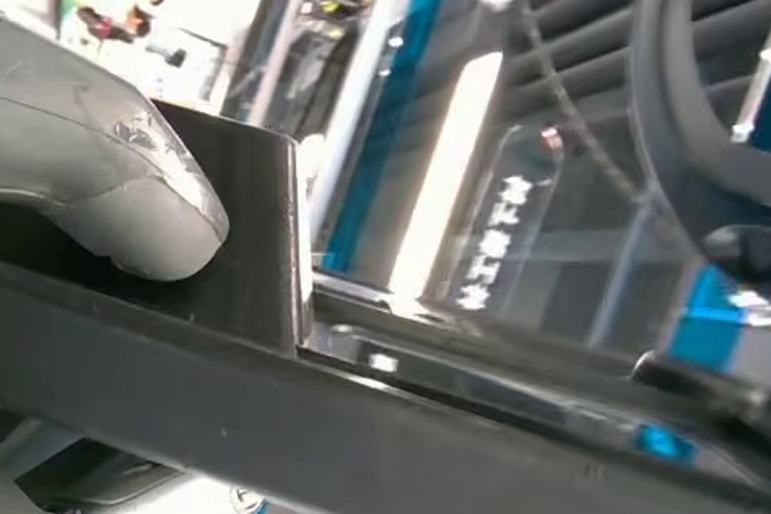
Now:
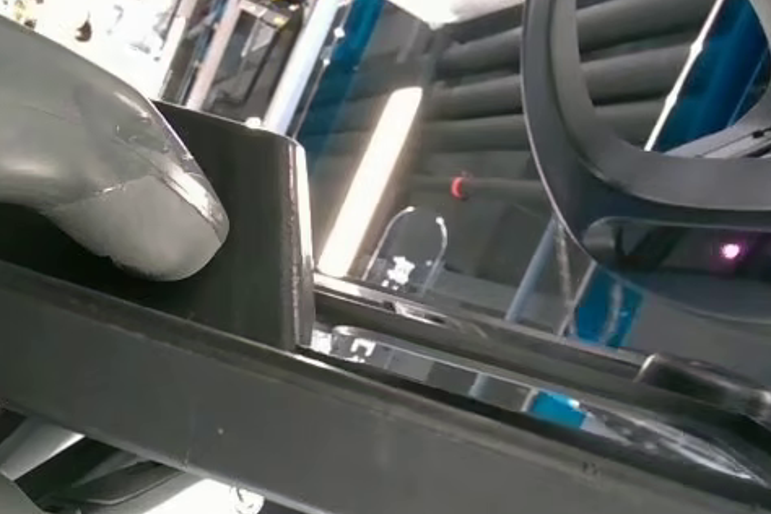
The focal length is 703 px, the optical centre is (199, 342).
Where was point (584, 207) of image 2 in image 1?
[697, 223]
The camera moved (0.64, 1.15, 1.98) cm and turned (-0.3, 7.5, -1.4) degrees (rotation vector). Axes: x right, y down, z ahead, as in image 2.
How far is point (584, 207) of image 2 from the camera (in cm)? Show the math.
In image 1: (697, 223)
Lens distortion: small
Without the rotation = (697, 223) rotated by (0.3, -7.5, 1.4) degrees = (573, 239)
Shift in y = 239 - 207 = 32 px
Pixels from centre = 239 - 342 = -103 px
Depth = (focal length * move down - pixels from centre * move ahead) / shift = (703 * 1.15 - (-103) * 1.98) / 32 = (808.45 - (-203.94)) / 32 = 1012.39 / 32 = 31.6 cm
